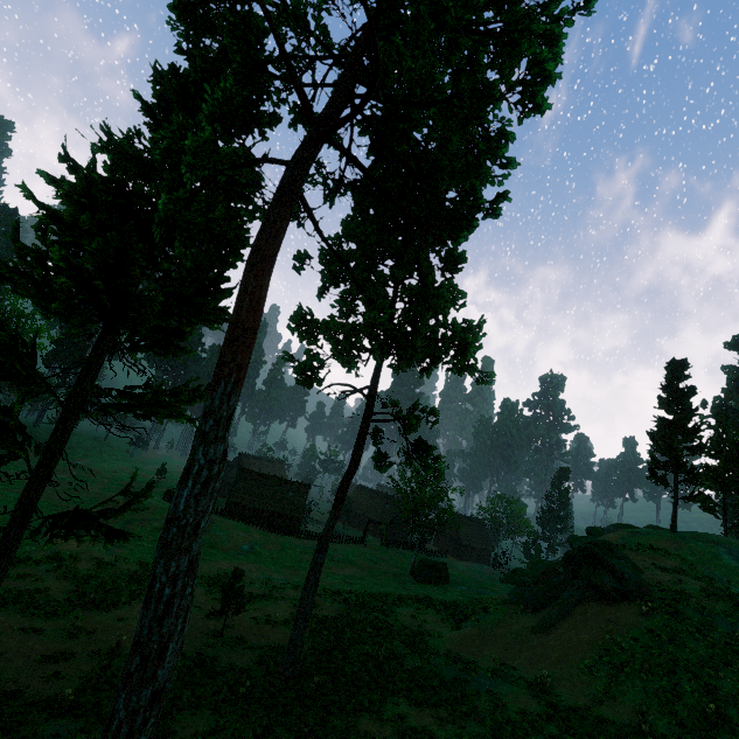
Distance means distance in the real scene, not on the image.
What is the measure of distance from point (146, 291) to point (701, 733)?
26.6 m

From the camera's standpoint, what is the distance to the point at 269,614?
26245 millimetres

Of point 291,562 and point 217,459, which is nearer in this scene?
point 217,459

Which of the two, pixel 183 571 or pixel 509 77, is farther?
pixel 509 77

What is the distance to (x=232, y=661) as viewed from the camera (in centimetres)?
1841

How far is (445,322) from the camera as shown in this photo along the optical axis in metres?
17.5

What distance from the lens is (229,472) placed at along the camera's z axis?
70.7 metres

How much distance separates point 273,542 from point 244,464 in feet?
117

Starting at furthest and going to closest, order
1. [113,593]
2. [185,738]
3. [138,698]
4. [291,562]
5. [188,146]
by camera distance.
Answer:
[291,562], [113,593], [185,738], [188,146], [138,698]

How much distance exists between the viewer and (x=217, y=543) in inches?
1585

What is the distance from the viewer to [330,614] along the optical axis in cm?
2780

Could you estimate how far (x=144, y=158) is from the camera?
18077 mm

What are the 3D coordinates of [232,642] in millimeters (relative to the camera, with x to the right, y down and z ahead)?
(-7632, 15254, 20795)

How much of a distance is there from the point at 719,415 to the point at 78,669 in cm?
6353

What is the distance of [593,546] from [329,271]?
945 inches

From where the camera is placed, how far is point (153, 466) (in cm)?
7786

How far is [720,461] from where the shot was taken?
4359 cm

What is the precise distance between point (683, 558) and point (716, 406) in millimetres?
61476

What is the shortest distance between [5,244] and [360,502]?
3663 inches

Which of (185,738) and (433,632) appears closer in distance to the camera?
(185,738)

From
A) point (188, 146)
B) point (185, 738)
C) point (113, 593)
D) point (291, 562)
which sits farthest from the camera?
point (291, 562)

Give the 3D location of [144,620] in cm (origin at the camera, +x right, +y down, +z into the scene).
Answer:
(-477, 532, 788)

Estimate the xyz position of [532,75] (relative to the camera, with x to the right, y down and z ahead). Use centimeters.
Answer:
(464, -836, 1065)
